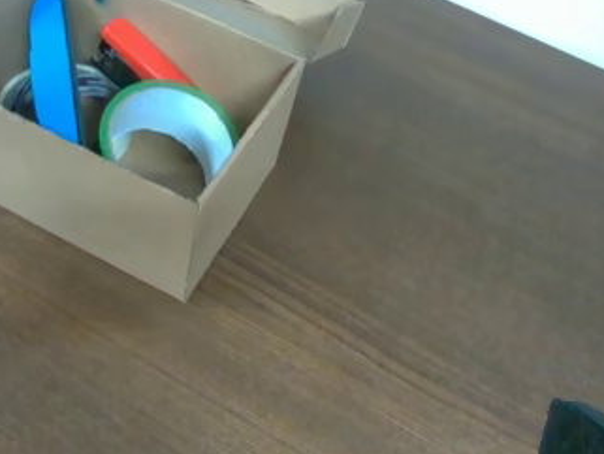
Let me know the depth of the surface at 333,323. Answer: It's about 39.2 centimeters away.
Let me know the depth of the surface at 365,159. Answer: It's about 48.0 centimeters away.
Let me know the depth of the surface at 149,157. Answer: It's about 42.5 centimeters away.
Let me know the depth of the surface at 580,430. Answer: It's about 9.0 centimeters away.
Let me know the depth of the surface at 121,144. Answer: It's about 38.5 centimeters away.
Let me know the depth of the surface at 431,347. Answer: It's about 39.8 centimeters away.
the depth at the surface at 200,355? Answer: Depth: 35.9 centimeters.
